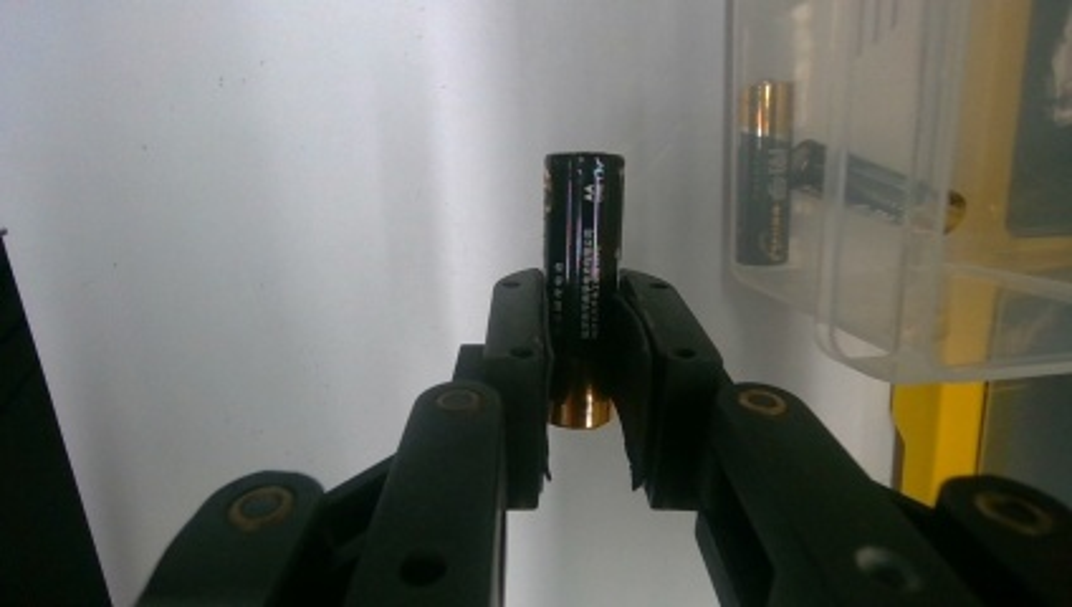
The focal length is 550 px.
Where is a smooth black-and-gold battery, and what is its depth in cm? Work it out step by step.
Position in the image: (764, 112)
Edge pixels: (761, 264), (765, 82)
Apparent size = √((765 - 761)² + (264 - 82)²) = 182 px
Physical size ≈ 4.8 cm
Depth = focal length · physical size / apparent size = 550 · 4.8 / 182 = 14.5 cm
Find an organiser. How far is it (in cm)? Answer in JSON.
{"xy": [898, 142], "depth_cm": 18.6}
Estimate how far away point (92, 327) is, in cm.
17.3
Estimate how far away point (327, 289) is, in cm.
17.8
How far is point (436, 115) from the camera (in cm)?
16.9
